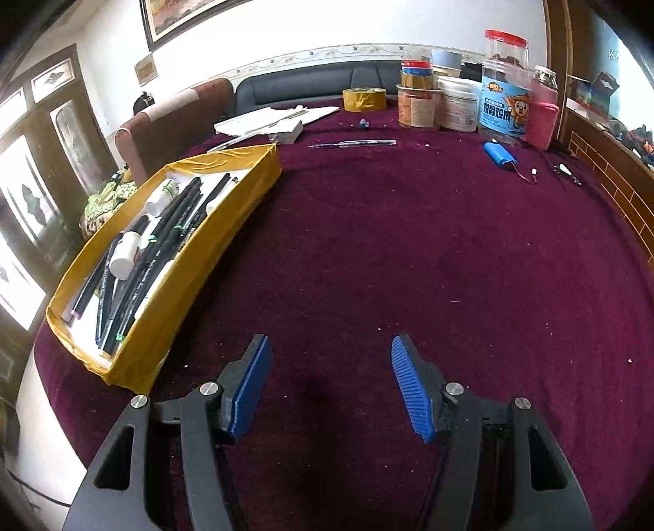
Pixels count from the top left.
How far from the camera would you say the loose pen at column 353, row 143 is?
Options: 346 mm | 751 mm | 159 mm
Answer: 346 mm
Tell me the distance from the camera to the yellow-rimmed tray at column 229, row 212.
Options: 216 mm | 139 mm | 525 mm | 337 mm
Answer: 216 mm
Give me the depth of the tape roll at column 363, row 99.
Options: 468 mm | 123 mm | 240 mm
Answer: 468 mm
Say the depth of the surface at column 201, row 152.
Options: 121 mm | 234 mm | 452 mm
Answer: 452 mm
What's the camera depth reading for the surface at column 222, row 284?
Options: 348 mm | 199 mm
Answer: 199 mm
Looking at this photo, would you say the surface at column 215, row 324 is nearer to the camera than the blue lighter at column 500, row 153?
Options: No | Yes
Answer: Yes
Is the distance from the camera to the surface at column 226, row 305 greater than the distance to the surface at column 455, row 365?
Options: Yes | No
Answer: Yes
